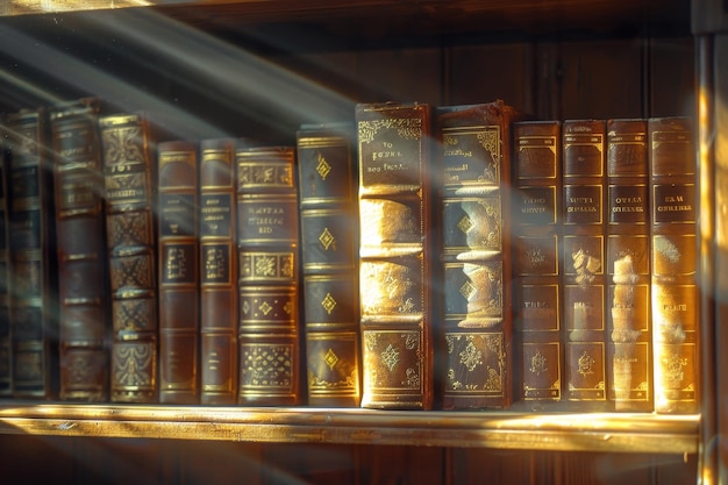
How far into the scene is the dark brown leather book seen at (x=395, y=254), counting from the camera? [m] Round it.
1.3 m

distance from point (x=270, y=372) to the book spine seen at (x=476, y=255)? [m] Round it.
0.2 m

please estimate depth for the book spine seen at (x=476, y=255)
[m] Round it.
1.3 m

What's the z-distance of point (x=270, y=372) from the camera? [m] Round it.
1.3 m

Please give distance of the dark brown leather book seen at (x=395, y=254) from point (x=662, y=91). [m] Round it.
0.3 m

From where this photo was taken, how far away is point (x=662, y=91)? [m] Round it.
1.4 m

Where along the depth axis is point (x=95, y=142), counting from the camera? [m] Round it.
1.4 m

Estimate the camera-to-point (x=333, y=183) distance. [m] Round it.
1.3 m

